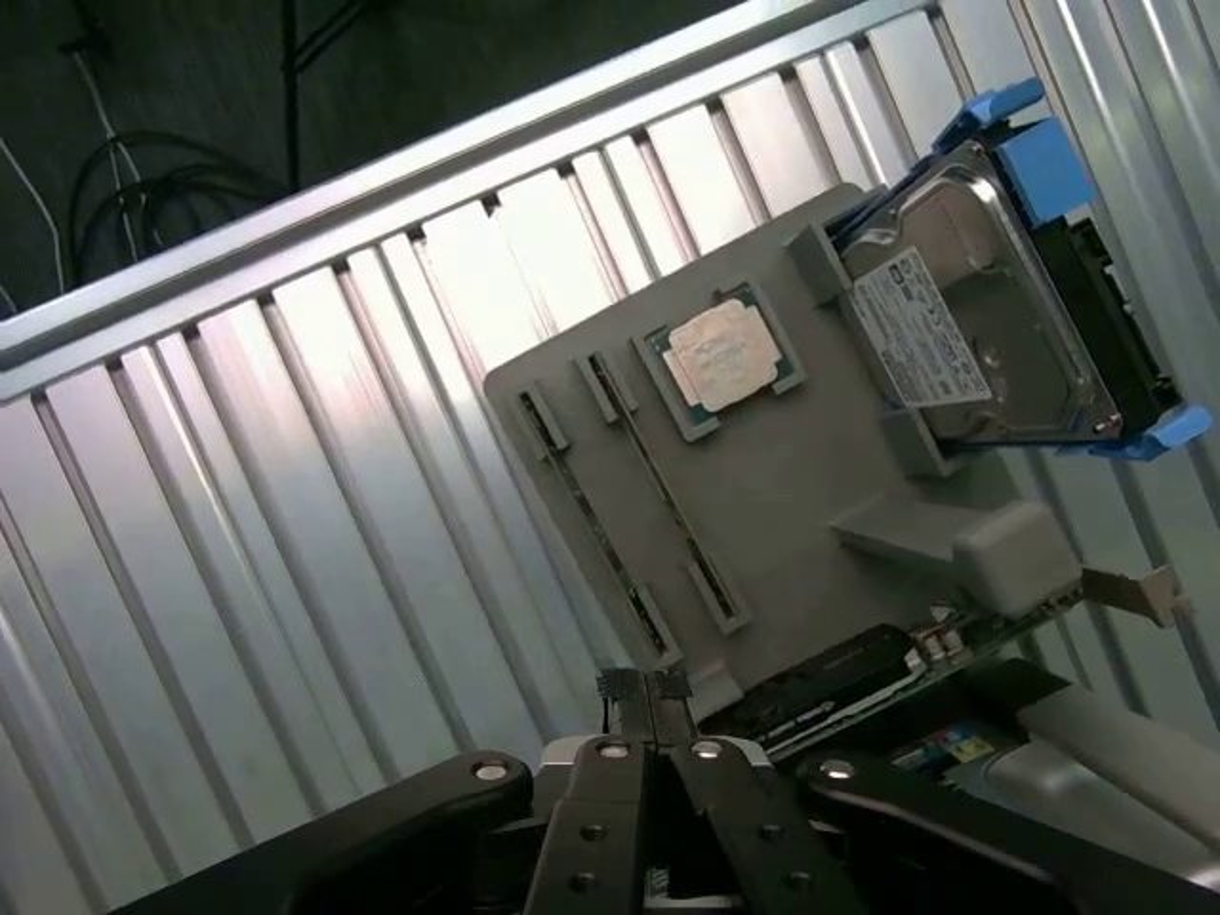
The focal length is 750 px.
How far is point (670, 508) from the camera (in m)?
0.358
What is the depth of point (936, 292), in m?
0.268
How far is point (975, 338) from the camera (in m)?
0.260
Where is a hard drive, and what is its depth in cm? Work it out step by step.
Pixel: (997, 328)
Edges: (919, 176), (1054, 443)
Apparent span = √((1054 - 919)² + (443 - 176)²) = 299 px
Actual span ≈ 10.0 cm
Distance from the camera = focal length · actual span / apparent span = 750 · 10.0 / 299 = 25.1 cm
